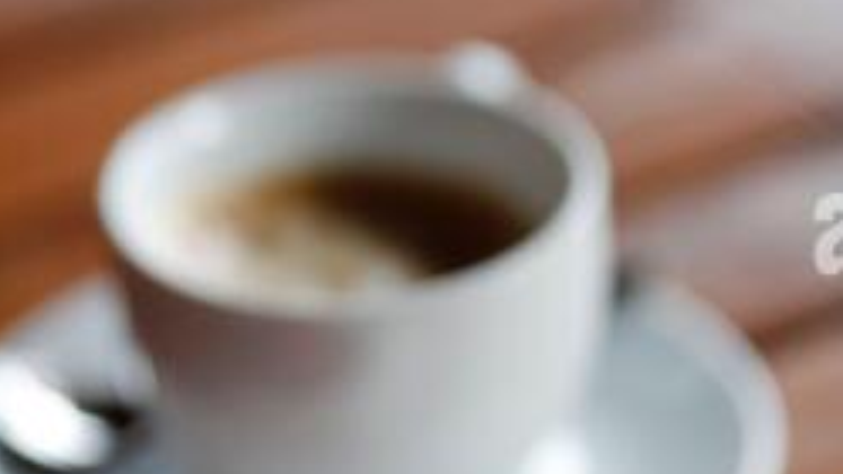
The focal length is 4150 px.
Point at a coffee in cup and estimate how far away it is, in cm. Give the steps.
Position in the image: (336, 231)
Endpoints: (164, 238), (526, 221)
Size in the image = √((526 − 164)² + (238 − 221)²) = 362 px
Real size ≈ 6.1 cm
Depth = focal length × real size / size in the image = 4150 × 6.1 / 362 = 69.9 cm
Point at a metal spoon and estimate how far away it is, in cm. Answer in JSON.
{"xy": [62, 418], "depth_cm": 71.0}
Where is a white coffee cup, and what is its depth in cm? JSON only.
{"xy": [370, 357], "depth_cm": 64.8}
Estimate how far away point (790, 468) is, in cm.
68.8
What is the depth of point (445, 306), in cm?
64.5
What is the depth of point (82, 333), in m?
0.73
